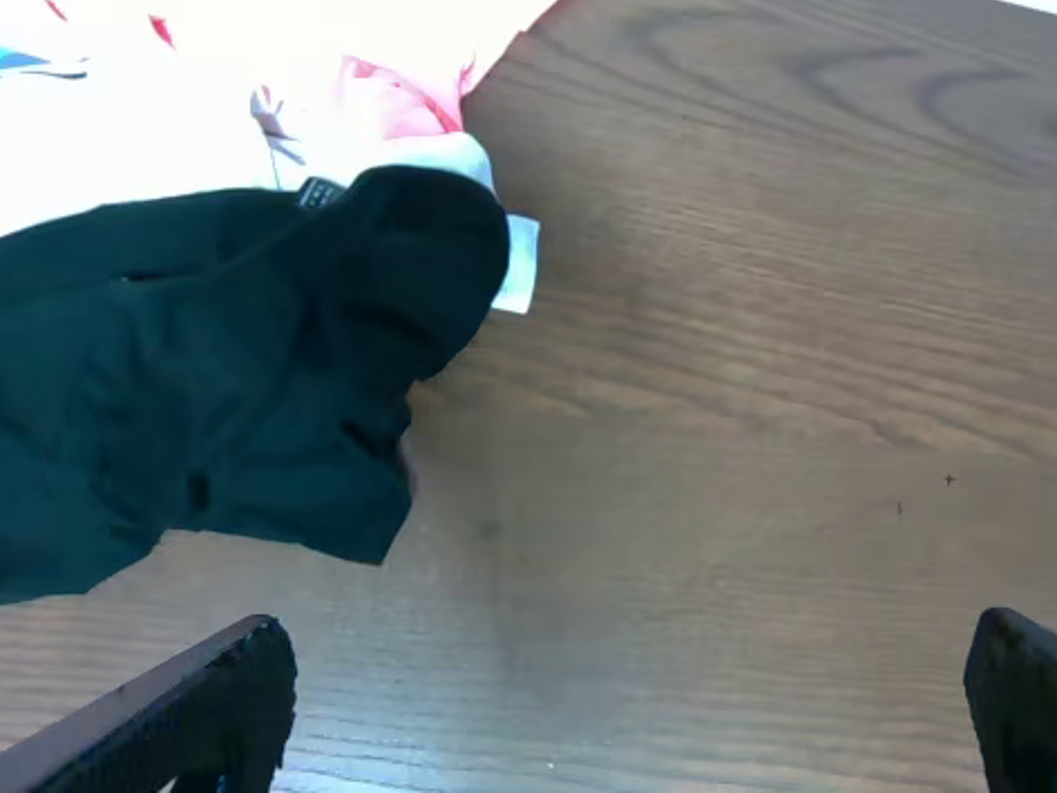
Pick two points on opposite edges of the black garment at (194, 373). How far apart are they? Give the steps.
Real size ≈ 14.6 cm
Edges: (172, 198), (214, 531)
Apparent size = √((214 − 172)² + (531 − 198)²) = 336 px
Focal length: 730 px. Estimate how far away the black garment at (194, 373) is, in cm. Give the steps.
Distance from the camera = focal length × real size / apparent size = 730 × 14.6 / 336 = 31.7 cm
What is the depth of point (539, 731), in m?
0.34
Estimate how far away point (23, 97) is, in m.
0.33
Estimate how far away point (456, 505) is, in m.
0.36
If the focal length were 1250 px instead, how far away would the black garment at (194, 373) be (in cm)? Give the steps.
Distance from the camera = focal length × real size / apparent size = 1250 × 14.6 / 336 = 54.3 cm
